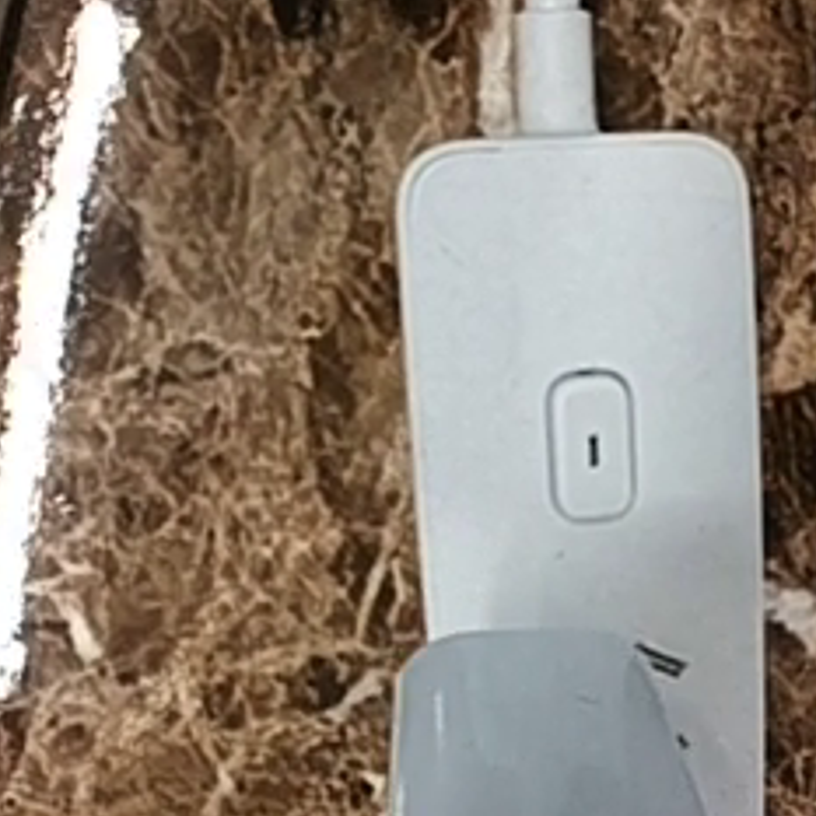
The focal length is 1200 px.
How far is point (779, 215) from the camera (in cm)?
17.5
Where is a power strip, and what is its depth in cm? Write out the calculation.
Position in the image: (576, 271)
Opposite edges: (420, 542), (763, 527)
Apparent size = √((763 - 420)² + (542 - 527)²) = 343 px
Real size ≈ 4.3 cm
Depth = focal length × real size / apparent size = 1200 × 4.3 / 343 = 15.0 cm
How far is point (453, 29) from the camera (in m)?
0.166
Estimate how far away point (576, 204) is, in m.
0.144
